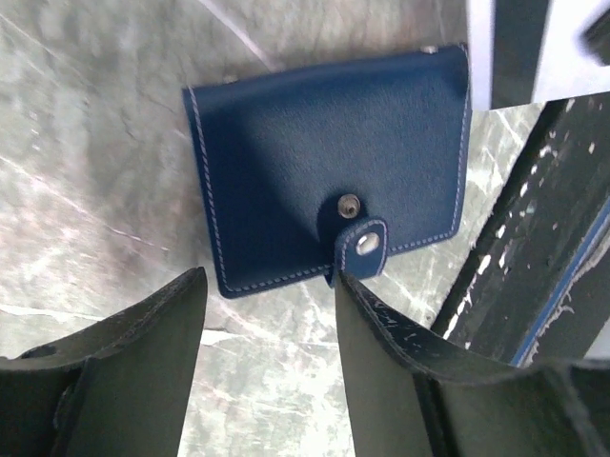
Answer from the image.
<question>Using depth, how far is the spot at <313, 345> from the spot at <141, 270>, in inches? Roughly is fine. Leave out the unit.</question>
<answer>3</answer>
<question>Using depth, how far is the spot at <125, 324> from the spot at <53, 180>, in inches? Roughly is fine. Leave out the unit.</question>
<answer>3</answer>
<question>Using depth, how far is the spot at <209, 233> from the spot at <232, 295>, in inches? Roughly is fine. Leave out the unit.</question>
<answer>1</answer>
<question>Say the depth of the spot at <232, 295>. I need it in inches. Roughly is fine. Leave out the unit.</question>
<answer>6</answer>
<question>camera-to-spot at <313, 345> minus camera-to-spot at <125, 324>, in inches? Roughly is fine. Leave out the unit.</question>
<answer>4</answer>
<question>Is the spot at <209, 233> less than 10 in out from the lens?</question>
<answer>yes</answer>
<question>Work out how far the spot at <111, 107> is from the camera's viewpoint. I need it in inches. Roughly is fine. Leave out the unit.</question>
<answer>5</answer>
